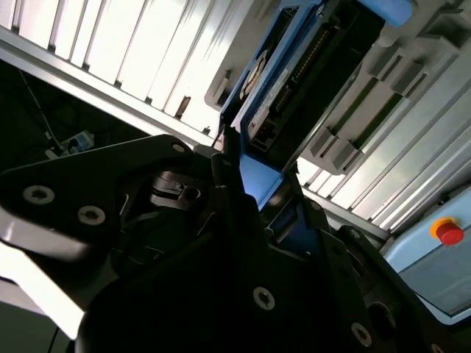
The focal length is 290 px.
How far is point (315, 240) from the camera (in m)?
0.10
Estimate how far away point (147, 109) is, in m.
0.36
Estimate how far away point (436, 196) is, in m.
0.41
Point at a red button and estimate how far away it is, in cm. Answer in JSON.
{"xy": [450, 234], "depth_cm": 37.7}
